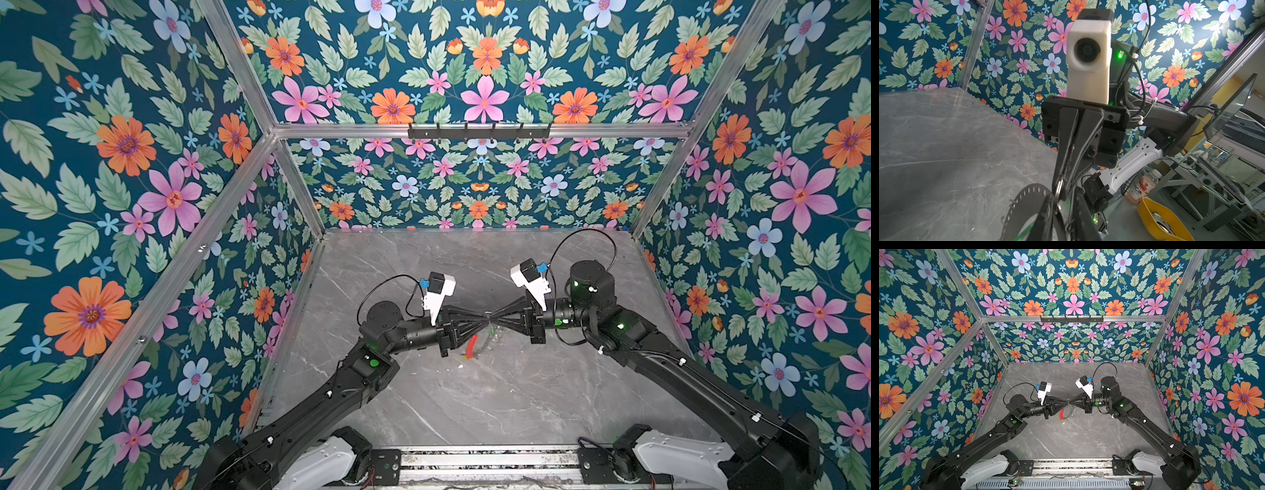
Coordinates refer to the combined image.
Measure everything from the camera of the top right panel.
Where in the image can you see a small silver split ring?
(1058,188)

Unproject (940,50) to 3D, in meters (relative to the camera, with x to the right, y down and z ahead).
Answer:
(-0.538, -0.269, 0.542)

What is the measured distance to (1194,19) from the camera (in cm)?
57.5

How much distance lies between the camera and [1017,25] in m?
0.641

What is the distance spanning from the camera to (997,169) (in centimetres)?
44.2

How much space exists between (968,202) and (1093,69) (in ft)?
1.334

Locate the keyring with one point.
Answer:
(1016, 200)

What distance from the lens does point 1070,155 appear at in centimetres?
11.6

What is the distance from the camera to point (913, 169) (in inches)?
12.18

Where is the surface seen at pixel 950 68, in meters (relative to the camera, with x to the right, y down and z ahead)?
(-0.567, -0.229, 0.623)

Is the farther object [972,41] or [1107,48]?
[972,41]

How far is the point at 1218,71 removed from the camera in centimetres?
61.5

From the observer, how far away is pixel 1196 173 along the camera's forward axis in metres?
0.683

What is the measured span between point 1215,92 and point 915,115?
112.6 cm

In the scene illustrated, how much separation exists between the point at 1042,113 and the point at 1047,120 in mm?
11

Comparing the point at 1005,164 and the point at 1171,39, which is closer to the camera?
the point at 1005,164

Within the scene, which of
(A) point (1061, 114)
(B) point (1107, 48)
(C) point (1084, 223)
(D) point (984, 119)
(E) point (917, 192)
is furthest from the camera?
(D) point (984, 119)

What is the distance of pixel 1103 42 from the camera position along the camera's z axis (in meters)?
0.113

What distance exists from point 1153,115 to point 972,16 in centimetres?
80.0
